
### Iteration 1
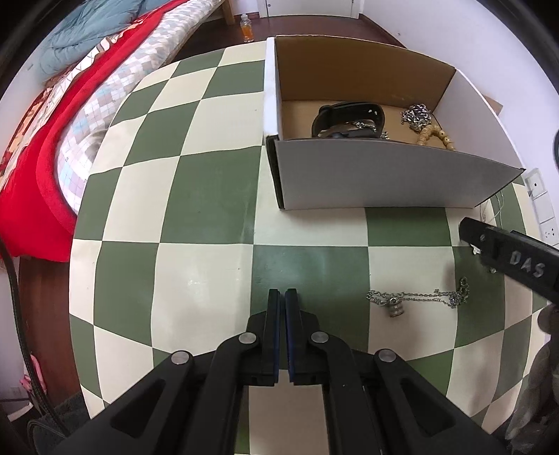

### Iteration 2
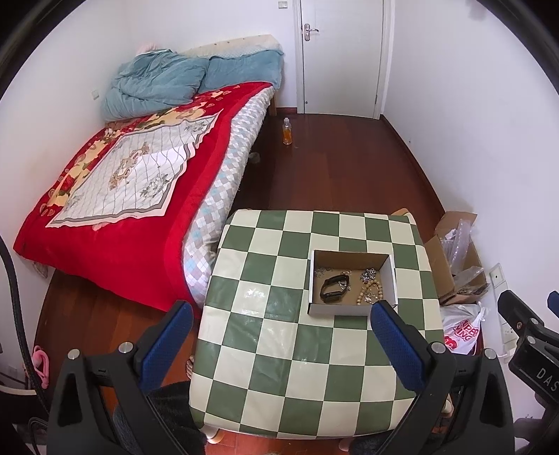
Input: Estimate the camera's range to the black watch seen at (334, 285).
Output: Around 47 cm
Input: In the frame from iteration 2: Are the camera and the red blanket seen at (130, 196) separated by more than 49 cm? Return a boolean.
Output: True
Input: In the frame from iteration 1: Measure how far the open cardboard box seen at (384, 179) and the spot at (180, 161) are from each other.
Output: Around 16 cm
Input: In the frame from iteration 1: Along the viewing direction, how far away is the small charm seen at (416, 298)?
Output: Around 12 cm
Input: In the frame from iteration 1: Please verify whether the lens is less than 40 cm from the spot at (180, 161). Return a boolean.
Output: True
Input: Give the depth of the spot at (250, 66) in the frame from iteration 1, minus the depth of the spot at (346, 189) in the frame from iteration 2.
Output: -111 cm
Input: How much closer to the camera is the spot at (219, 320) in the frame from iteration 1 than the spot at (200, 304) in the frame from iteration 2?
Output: 45 cm
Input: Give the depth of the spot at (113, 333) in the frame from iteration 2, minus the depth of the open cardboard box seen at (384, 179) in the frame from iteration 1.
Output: 66 cm
